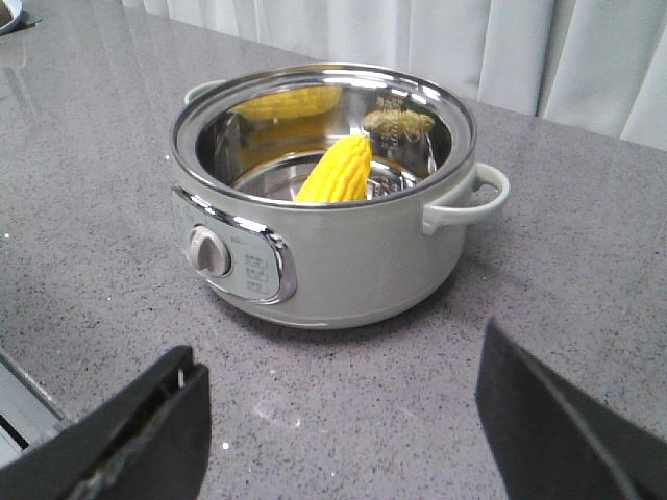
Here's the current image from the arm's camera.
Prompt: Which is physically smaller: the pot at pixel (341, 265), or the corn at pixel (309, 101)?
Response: corn

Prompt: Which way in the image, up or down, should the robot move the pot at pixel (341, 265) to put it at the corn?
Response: up

